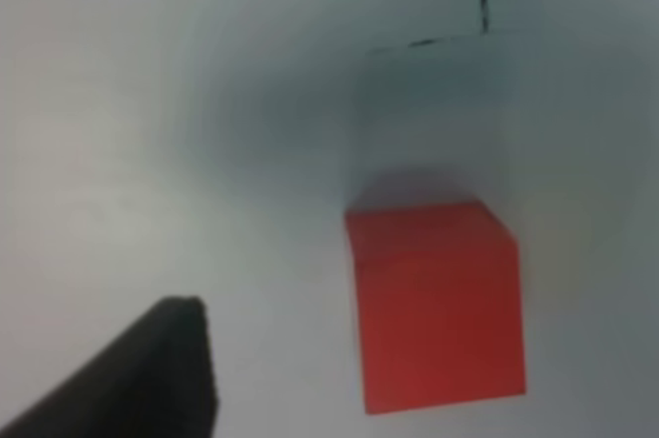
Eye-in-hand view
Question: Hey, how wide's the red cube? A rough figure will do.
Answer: 0.04 m

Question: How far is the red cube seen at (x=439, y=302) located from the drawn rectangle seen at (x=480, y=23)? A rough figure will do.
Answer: 0.08 m

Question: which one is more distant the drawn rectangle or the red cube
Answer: the drawn rectangle

